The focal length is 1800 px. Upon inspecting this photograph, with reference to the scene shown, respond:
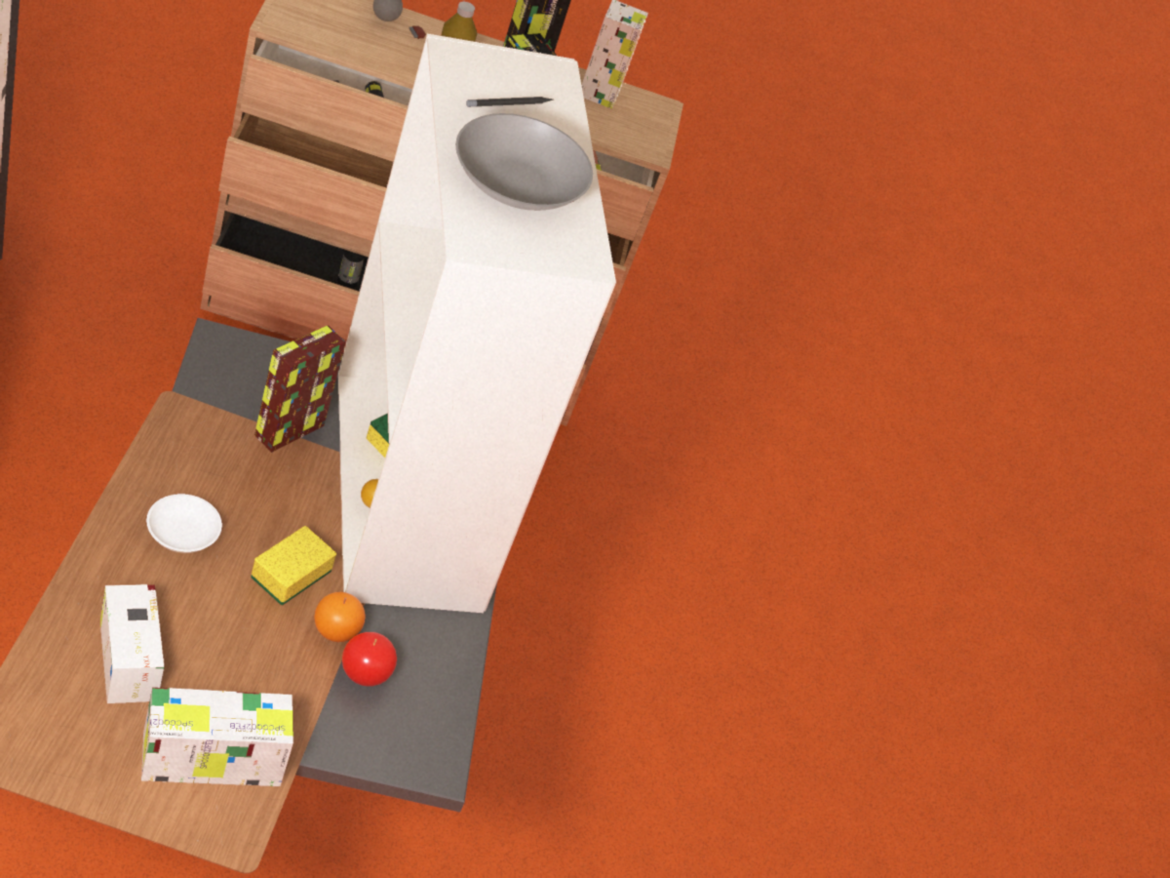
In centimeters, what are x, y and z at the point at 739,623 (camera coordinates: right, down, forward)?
(31.2, 37.3, 363.0)

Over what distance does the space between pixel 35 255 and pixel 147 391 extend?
43.5 cm

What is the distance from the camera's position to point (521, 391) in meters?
2.112

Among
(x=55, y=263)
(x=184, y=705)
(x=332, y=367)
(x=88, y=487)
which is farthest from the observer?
(x=55, y=263)

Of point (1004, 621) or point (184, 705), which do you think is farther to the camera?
point (1004, 621)

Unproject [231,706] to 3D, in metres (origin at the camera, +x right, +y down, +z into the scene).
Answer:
(-0.414, 0.314, 2.104)

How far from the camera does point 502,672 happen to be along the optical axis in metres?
3.382

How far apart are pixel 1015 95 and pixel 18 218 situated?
296.4 cm

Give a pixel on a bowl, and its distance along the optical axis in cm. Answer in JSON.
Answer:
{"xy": [524, 161], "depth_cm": 209.7}

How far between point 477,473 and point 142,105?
2.325m

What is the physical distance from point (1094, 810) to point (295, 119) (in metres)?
2.054

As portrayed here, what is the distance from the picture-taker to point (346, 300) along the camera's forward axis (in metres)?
3.566

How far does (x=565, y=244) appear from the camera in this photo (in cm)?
202.2

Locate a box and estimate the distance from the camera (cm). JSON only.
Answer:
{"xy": [131, 643], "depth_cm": 215.0}

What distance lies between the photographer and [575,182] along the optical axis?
2072 millimetres

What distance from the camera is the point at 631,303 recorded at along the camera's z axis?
420.6 centimetres

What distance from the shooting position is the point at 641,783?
330.0 centimetres

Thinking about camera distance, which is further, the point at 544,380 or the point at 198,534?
the point at 198,534

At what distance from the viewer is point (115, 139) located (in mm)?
4086
